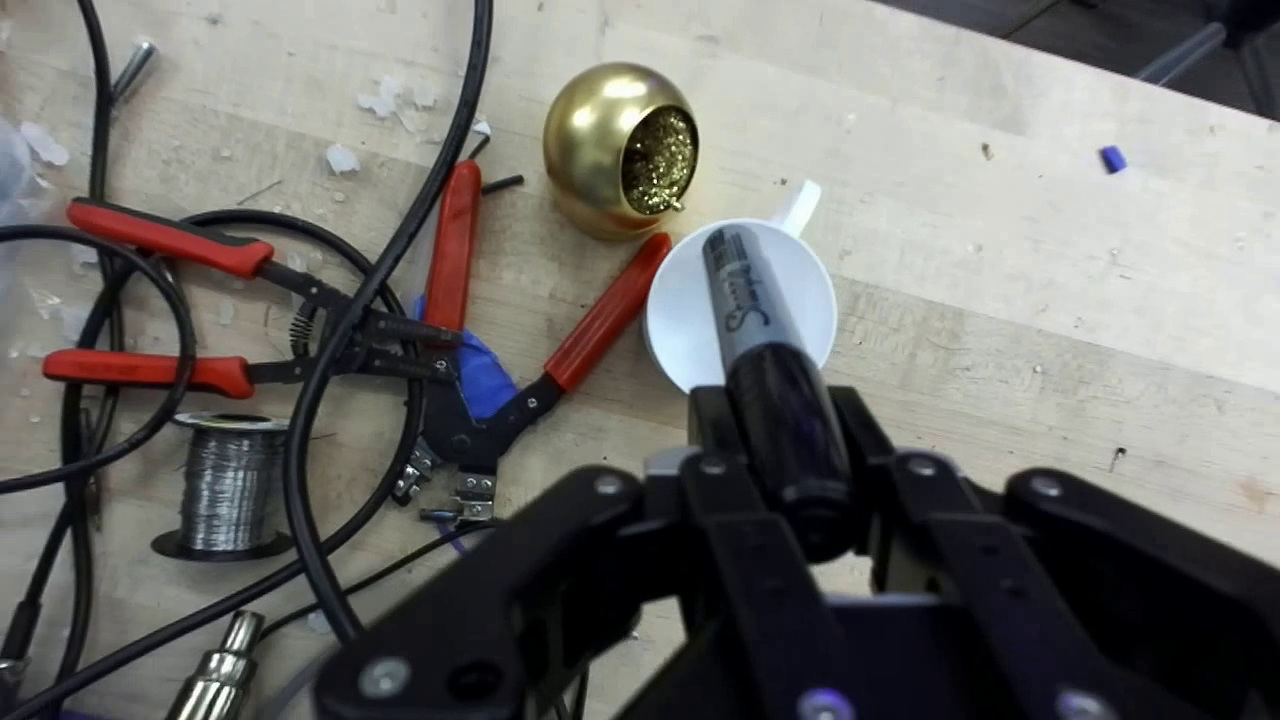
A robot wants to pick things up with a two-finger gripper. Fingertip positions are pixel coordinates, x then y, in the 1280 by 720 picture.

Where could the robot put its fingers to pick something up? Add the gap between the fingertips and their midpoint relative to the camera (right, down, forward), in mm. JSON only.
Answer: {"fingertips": [[531, 142], [710, 169]], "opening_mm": 78, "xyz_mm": [-10, -89, 316]}

